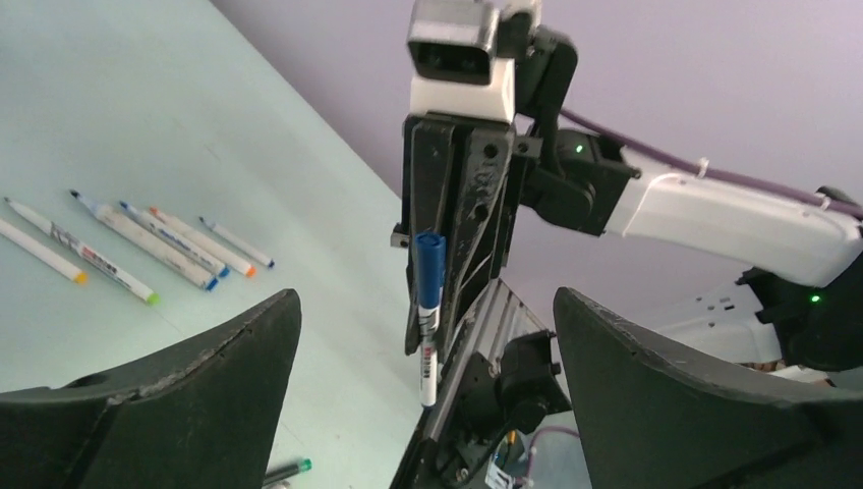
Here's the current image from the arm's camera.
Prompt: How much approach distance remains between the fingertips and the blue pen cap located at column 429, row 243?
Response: 1.4 inches

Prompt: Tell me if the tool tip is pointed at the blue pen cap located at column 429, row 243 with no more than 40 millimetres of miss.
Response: yes

